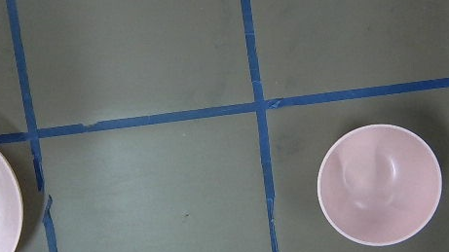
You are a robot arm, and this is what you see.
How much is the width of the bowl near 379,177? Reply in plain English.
From the image, the width of the bowl near 379,177 is estimated at 4.8 in.
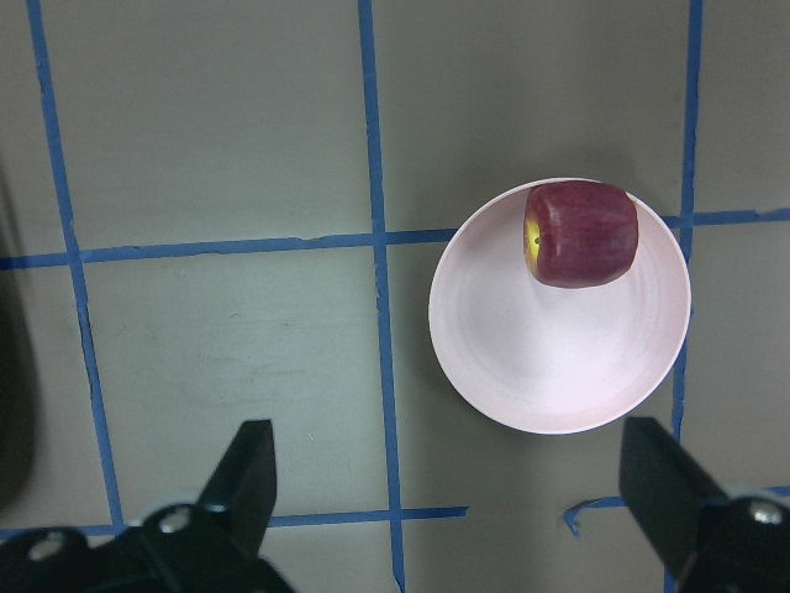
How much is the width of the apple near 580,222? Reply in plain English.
From the image, the width of the apple near 580,222 is estimated at 3.0 in.
